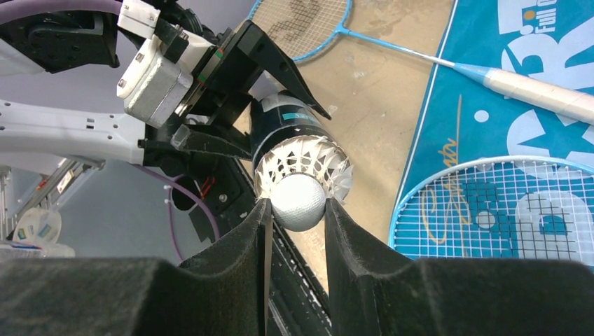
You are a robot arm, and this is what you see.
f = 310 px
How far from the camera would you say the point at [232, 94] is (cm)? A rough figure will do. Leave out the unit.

28

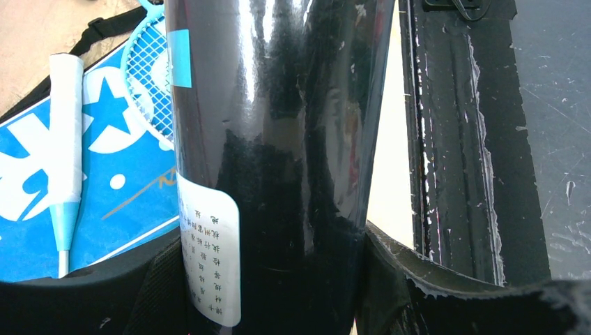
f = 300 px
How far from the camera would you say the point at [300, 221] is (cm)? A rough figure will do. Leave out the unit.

8

